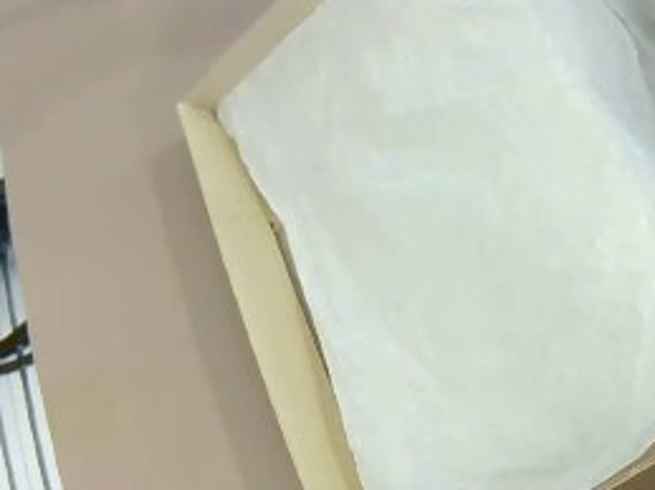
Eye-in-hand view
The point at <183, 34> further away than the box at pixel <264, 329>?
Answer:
Yep
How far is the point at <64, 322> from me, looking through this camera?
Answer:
Roughly 22.7 inches
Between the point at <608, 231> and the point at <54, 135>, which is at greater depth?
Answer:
The point at <54, 135>
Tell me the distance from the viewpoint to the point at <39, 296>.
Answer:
Roughly 23.2 inches
